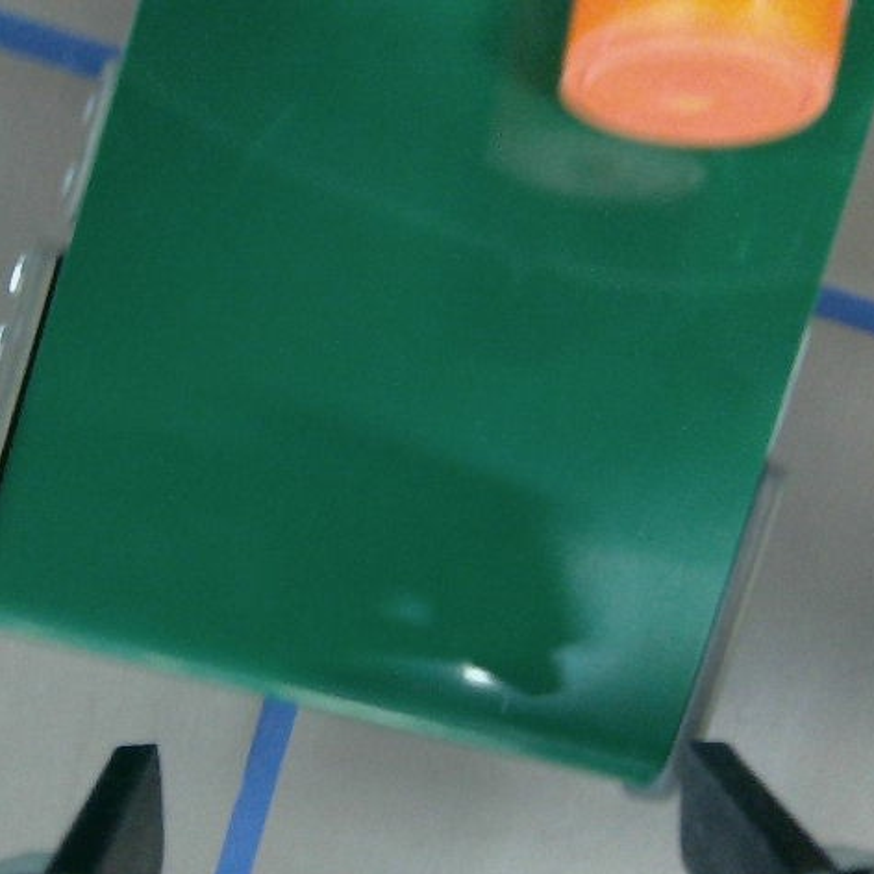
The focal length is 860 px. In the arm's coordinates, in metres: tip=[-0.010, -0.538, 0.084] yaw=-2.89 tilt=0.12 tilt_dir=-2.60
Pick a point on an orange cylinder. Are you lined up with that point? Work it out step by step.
Orange cylinder: pixel (669, 73)
Going straight down, the gripper lands at: (409, 722)
Offset right in the image ≈ 0.047 m
Offset up in the image ≈ 0.126 m
Image right, in the arm's axes = (cos(yaw), sin(yaw)) = (cos(-2.89), sin(-2.89)) = (-0.969, -0.249)
Image up, in the arm's axes = (-sin(yaw), cos(yaw)) = (0.249, -0.969)
Move = offset right · image right + offset up · image up = 0.047 · (-0.969, -0.249) + 0.126 · (0.249, -0.969) = (-0.014, -0.134) m
New position = tip + move = (-0.010, -0.538) + (-0.014, -0.134) = (-0.024, -0.672) m
Distance to move = √((-0.014)² + (-0.134)²) = 0.135 m
Lined up (within 0.02 m)? 0.135 ≥ 0.02, so no
